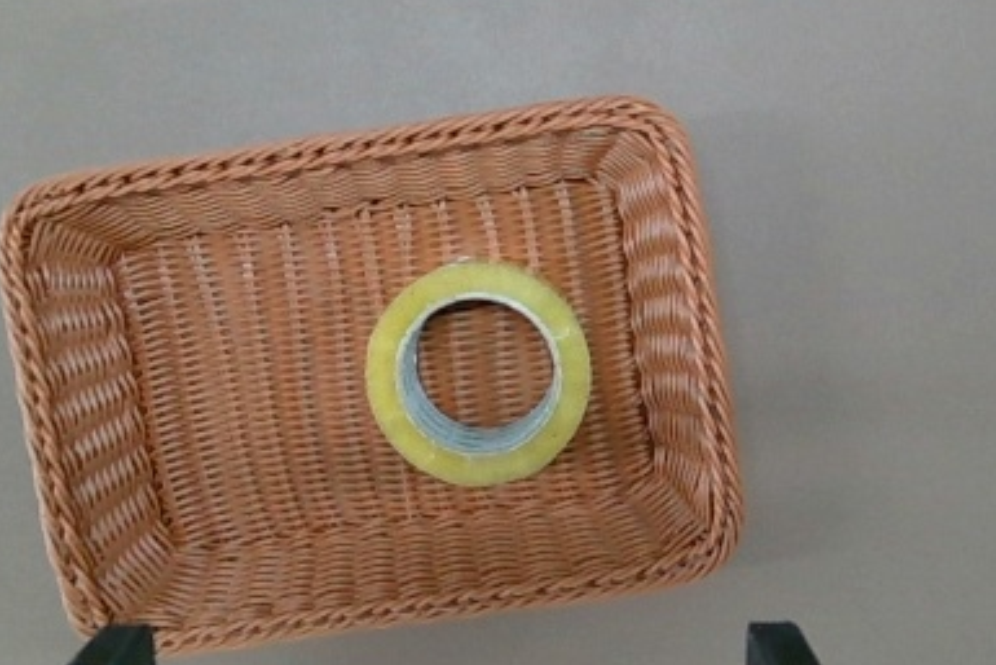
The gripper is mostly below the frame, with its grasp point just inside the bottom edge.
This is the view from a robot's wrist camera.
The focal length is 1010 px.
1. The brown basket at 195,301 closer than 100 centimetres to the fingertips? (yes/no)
Yes
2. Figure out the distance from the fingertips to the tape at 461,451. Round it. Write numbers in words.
Thirty-three centimetres
